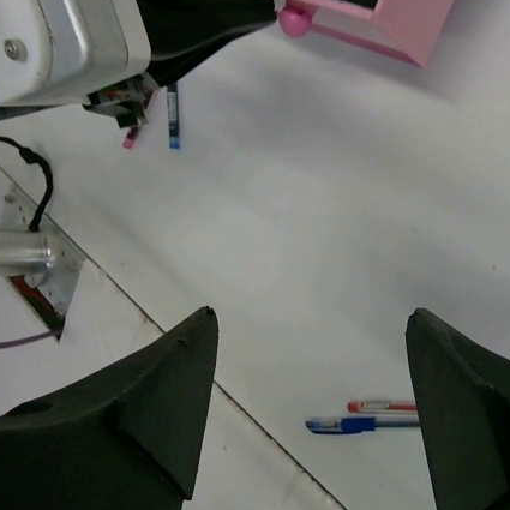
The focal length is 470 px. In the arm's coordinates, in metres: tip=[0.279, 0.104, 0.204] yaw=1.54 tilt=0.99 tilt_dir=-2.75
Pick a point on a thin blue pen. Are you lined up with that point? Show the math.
Thin blue pen: at (334, 426)
Spot straight below the gripper: (479, 282)
Offset right in the picture ≈ -0.119 m
Offset up in the picture ≈ -0.123 m
Picture right, in the arm's axes = (cos(yaw), sin(yaw)) = (cos(1.54), sin(1.54)) = (0.031, 1.000)
Picture up, in the arm's axes = (-sin(yaw), cos(yaw)) = (-1.000, 0.031)
Move = offset right * picture right + offset up * picture up = -0.119 * (0.031, 1.000) + (-0.123) * (-1.000, 0.031) = (0.119, -0.123) m
Goal = tip + move = (0.279, 0.104) + (0.119, -0.123) = (0.398, -0.019) m
Length of the move = sqrt(0.119^2 + (-0.123)^2) = 0.171 m
Lined up (within 0.02 m)? 0.171 >= 0.02, so no
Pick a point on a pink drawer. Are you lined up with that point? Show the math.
Pink drawer: at (401, 28)
Spot straight below the gripper: (479, 282)
Offset right in the picture ≈ -0.007 m
Offset up in the picture ≈ 0.134 m
Picture right, in the arm's axes = (cos(yaw), sin(yaw)) = (cos(1.54), sin(1.54)) = (0.031, 1.000)
Picture up, in the arm's axes = (-sin(yaw), cos(yaw)) = (-1.000, 0.031)
Move = offset right * picture right + offset up * picture up = -0.007 * (0.031, 1.000) + 0.134 * (-1.000, 0.031) = (-0.134, -0.003) m
Goal = tip + move = (0.279, 0.104) + (-0.134, -0.003) = (0.145, 0.101) m
Length of the move = sqrt((-0.134)^2 + (-0.003)^2) = 0.134 m
Lined up (within 0.02 m)? 0.134 >= 0.02, so no
